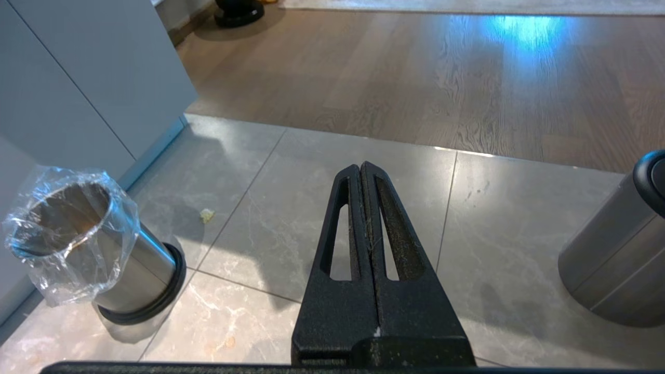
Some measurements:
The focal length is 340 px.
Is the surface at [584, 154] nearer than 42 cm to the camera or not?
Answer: no
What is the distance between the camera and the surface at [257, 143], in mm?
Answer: Depth: 1163 mm.
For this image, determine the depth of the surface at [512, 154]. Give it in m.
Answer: Its depth is about 1.007 m.
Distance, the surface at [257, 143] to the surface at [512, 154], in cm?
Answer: Close to 82.7 cm.
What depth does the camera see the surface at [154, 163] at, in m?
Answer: 1.141 m, roughly.
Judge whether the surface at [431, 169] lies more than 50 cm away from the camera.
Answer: yes
